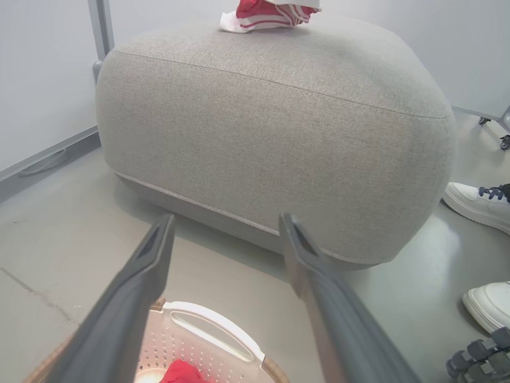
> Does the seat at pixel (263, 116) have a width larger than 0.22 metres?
yep
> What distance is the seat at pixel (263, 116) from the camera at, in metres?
roughly 0.332 metres
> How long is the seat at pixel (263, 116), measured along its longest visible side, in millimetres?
roughly 531 millimetres
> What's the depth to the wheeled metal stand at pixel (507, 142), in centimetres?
roughly 105.3 centimetres
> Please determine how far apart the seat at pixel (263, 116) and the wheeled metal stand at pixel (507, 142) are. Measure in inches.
roughly 53.1 inches
